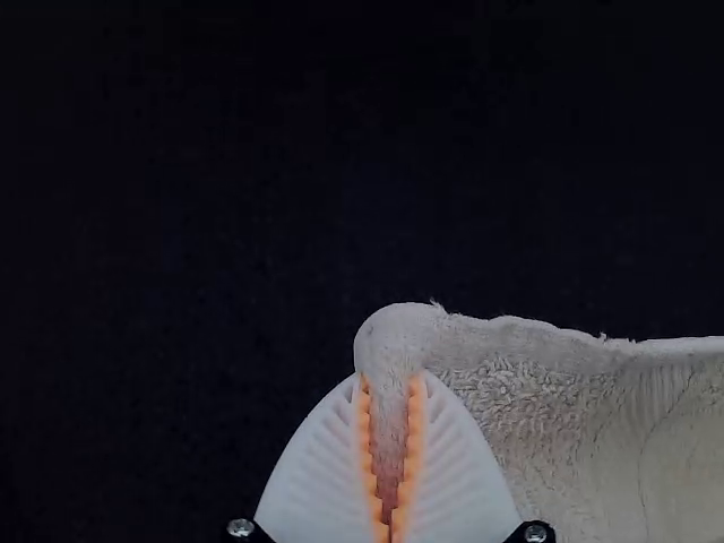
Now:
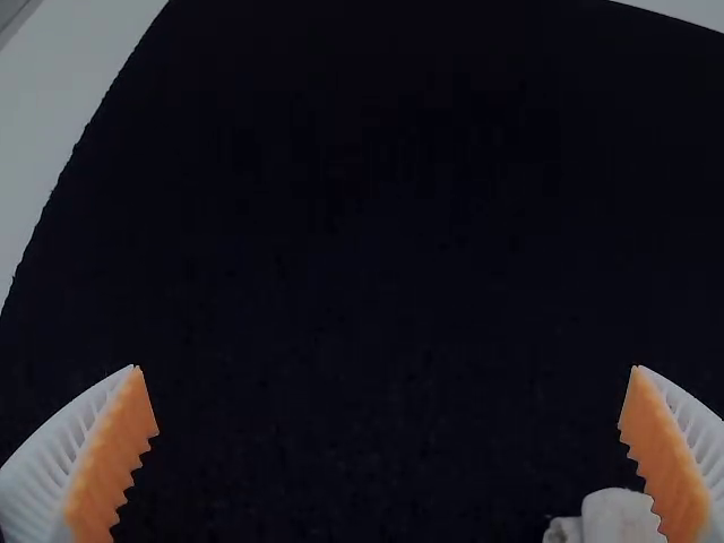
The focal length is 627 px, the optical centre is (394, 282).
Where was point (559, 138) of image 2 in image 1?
[369, 21]
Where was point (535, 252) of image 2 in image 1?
[315, 193]
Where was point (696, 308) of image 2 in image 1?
[571, 251]
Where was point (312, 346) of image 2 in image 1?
[31, 370]
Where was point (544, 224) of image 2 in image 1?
[332, 148]
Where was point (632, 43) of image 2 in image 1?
out of view
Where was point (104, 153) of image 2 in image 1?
out of view
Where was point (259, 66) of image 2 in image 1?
out of view
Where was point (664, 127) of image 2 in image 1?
out of view
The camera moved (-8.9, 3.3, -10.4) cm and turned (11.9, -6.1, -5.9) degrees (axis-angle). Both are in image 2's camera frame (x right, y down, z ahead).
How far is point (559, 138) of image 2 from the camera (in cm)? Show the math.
In image 1: (369, 21)
Lens distortion: too large to triangulate
Depth by eye ≈ 43.2 cm
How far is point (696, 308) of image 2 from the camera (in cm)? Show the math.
In image 1: (571, 251)
Lens distortion: too large to triangulate
Depth by eye ≈ 35.3 cm
